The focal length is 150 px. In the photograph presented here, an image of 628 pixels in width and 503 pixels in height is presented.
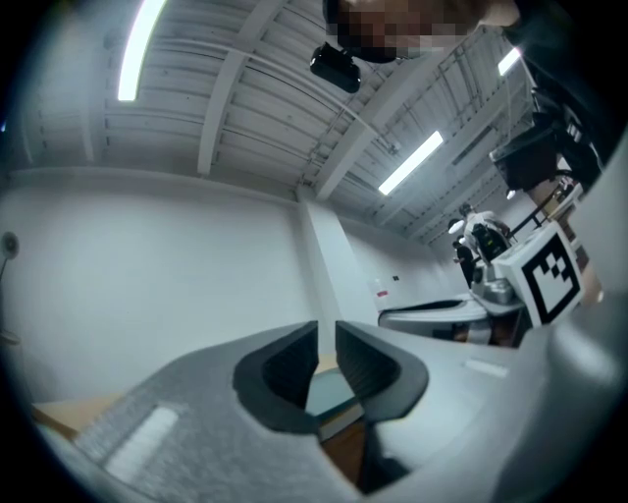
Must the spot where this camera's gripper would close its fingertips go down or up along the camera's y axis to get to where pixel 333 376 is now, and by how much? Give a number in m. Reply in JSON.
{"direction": "down", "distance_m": 0.327}

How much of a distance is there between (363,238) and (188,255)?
103.38 inches

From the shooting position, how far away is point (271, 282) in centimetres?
131.8

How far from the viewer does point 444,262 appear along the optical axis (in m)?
4.23

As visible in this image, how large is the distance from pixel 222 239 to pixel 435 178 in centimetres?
416.0

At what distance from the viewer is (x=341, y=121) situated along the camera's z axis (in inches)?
60.56

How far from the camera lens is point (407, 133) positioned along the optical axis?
5.575 feet

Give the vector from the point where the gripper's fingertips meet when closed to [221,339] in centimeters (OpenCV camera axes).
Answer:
(-70.5, 59.2, 74.3)

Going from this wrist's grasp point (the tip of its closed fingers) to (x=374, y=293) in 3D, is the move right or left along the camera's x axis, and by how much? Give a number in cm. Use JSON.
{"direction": "right", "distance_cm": 69.4}

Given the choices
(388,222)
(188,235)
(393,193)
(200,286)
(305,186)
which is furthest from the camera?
(388,222)

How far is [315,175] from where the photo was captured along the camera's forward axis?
2.17 m

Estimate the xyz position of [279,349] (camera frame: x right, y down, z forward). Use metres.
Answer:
(-0.020, 0.050, 0.064)

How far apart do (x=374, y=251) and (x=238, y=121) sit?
2.85 metres

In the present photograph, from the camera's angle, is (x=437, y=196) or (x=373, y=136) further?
(x=437, y=196)

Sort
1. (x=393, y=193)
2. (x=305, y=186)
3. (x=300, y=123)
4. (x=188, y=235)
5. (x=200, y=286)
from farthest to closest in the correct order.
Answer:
(x=393, y=193) > (x=305, y=186) > (x=300, y=123) > (x=188, y=235) > (x=200, y=286)

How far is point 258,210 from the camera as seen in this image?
1.72 metres

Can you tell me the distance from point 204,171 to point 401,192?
355.3 cm

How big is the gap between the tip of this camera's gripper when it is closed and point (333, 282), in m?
1.30

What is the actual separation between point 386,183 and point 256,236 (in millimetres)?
1910

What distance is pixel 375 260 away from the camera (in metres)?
2.52

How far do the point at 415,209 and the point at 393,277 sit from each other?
2367 millimetres

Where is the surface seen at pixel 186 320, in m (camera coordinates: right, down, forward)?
(-0.940, 0.510, 0.789)

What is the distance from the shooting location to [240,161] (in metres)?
1.68

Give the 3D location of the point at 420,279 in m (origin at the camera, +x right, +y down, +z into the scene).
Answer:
(2.448, 0.721, 3.115)

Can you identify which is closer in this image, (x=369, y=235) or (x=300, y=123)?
(x=300, y=123)

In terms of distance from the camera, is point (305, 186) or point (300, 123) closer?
point (300, 123)

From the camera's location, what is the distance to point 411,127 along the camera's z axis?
5.306 ft
